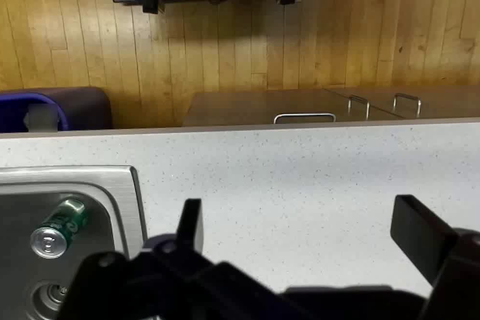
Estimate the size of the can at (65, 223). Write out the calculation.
Actual size ~ 10.7 cm
Edges: (37, 254), (84, 203)
Apparent size = sqrt((84 - 37)**2 + (254 - 203)**2) = 69 px
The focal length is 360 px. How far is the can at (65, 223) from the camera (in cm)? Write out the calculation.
Distance = focal length * actual size / apparent size = 360 * 10.7 / 69 = 55.8 cm
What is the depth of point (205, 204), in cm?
51.5
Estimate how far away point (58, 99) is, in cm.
101.7
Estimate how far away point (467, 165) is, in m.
0.516
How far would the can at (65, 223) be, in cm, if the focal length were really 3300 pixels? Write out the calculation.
Distance = focal length * actual size / apparent size = 3300 * 10.7 / 69 = 511.7 cm
